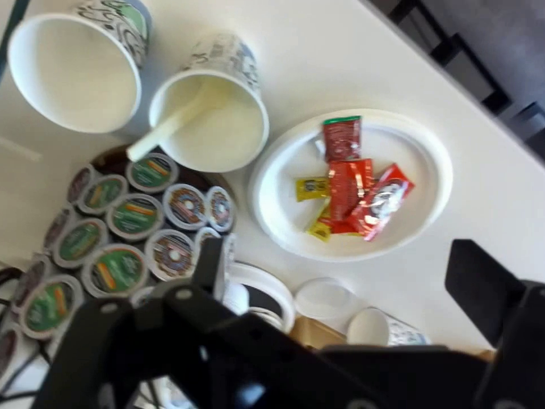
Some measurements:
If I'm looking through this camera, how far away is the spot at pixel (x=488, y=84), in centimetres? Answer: Around 57.2 cm.
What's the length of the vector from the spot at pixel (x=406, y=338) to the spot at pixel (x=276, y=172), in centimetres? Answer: approx 35.7 cm
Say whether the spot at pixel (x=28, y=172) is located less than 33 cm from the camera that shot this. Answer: no
